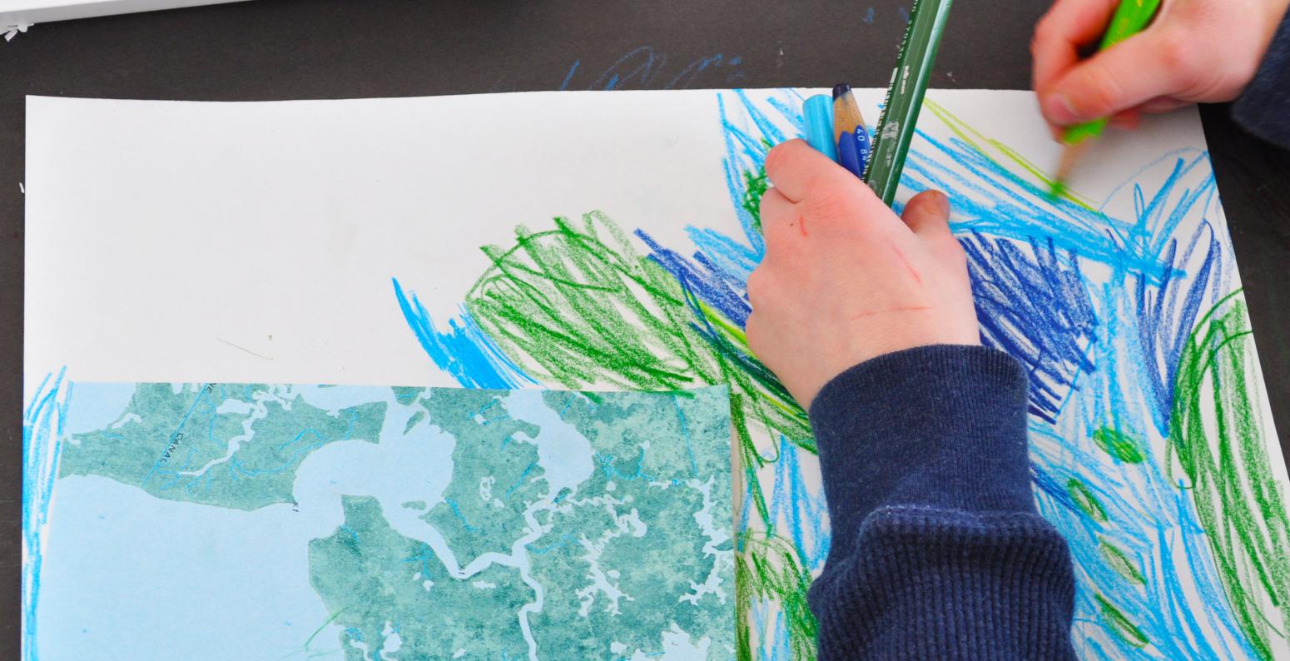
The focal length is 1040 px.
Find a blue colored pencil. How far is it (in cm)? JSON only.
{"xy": [849, 131], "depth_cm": 32.7}
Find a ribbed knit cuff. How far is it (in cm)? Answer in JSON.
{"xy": [924, 435], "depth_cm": 29.2}
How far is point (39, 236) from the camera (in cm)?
34.0
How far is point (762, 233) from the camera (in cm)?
34.1
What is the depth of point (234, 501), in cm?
31.9
